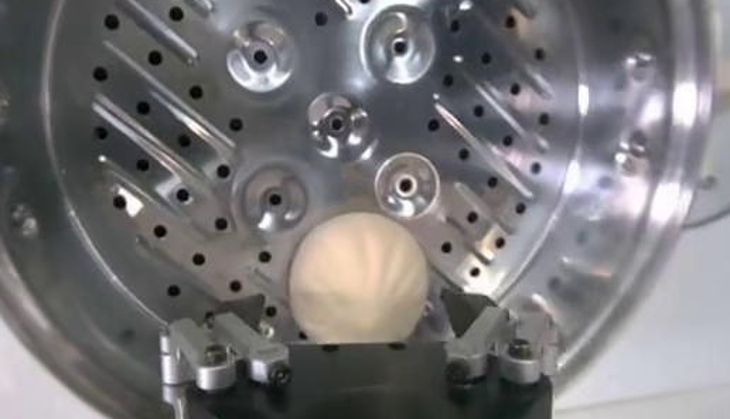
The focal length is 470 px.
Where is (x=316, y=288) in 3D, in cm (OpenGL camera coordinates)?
(-2.6, -4.1, -24.4)

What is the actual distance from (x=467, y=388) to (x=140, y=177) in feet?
0.577

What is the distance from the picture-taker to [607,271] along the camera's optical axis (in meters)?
0.231

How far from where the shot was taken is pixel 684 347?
509 millimetres

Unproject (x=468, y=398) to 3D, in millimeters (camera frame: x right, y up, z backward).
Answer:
(32, -59, -148)

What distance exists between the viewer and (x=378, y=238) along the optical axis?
0.243 meters

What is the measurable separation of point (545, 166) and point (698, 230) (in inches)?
12.58

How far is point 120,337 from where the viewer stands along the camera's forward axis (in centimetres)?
21.8

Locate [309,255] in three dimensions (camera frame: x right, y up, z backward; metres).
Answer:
(-0.030, -0.024, -0.247)

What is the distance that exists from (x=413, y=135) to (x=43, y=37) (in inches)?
7.01

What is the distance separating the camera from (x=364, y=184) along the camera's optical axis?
9.72 inches

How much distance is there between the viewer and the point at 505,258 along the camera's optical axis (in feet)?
0.882

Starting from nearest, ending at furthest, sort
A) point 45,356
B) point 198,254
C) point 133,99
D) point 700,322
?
1. point 45,356
2. point 133,99
3. point 198,254
4. point 700,322

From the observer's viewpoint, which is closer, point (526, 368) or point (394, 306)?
point (526, 368)

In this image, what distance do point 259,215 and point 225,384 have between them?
0.106 metres

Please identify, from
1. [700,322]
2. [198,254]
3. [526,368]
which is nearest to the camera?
[526,368]

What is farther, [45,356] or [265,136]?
[265,136]

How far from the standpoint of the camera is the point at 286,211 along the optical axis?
0.794ft

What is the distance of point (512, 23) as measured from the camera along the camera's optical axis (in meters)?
0.247

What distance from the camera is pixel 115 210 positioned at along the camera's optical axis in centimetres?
22.4

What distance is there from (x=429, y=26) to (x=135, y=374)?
0.222 meters

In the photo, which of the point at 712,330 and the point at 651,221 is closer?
the point at 651,221

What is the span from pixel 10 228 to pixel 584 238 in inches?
10.42
